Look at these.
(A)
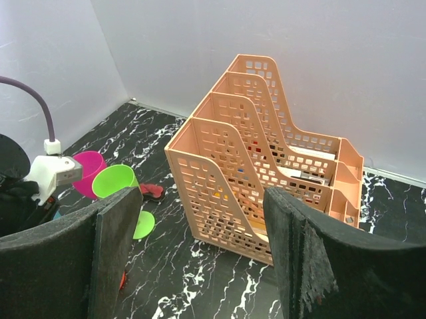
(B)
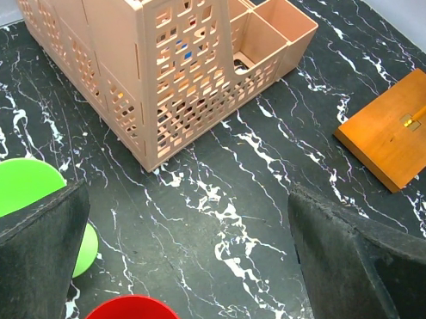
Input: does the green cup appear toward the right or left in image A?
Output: left
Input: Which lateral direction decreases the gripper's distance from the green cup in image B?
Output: left
